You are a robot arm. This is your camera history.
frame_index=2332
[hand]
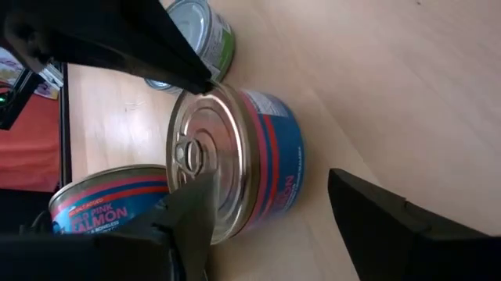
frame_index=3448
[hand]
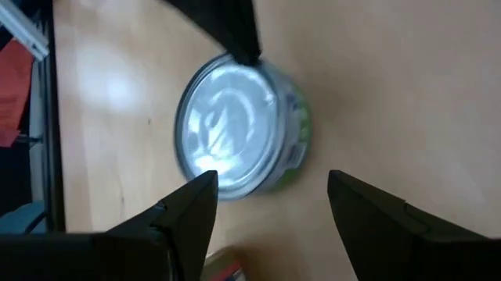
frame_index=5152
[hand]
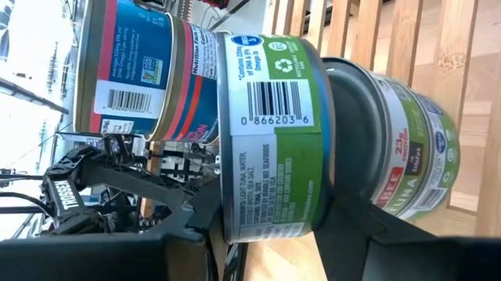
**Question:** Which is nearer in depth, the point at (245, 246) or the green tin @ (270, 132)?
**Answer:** green tin @ (270, 132)

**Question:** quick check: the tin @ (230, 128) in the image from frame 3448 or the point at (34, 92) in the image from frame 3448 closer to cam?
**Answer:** tin @ (230, 128) in the image from frame 3448

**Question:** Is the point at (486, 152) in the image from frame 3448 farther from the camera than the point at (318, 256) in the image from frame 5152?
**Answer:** no

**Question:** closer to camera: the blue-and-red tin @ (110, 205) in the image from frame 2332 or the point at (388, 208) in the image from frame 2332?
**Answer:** point at (388, 208) in the image from frame 2332

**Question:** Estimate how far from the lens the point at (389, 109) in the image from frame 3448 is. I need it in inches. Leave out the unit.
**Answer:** 5.8

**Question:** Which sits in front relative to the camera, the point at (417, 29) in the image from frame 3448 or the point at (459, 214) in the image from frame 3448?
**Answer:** point at (459, 214) in the image from frame 3448

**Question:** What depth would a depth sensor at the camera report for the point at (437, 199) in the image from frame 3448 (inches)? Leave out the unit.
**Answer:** 5.1

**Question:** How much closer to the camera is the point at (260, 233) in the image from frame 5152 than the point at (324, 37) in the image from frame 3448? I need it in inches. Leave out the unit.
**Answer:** 3.4

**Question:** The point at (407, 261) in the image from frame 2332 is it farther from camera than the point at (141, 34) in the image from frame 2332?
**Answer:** no

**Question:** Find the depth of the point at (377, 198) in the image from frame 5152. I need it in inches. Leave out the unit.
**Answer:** 4.0

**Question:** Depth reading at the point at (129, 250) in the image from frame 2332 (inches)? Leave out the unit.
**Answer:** 1.7

